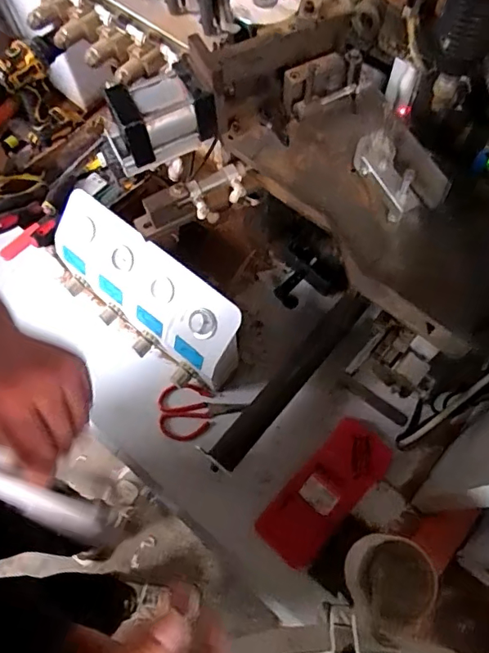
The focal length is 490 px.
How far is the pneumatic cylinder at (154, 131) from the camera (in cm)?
64.9
